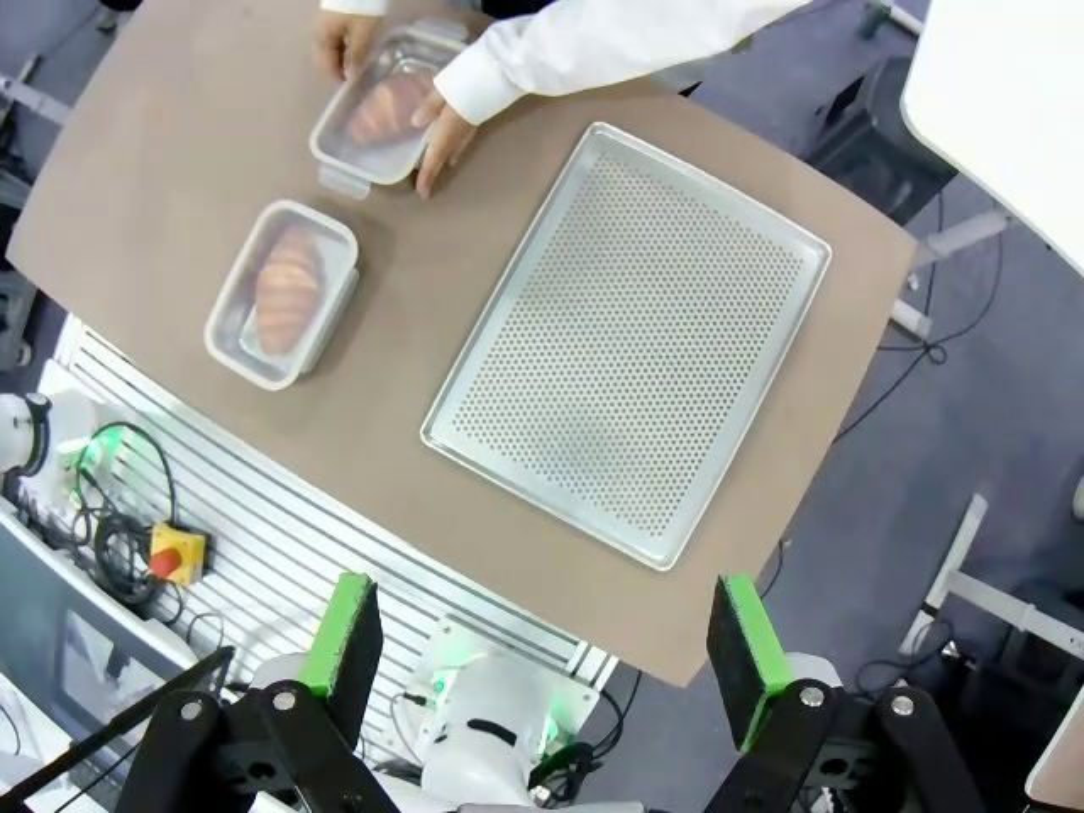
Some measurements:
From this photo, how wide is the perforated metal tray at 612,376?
Around 30.7 centimetres
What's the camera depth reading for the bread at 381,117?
Around 64.1 centimetres
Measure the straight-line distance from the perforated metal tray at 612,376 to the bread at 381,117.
Around 40.3 centimetres
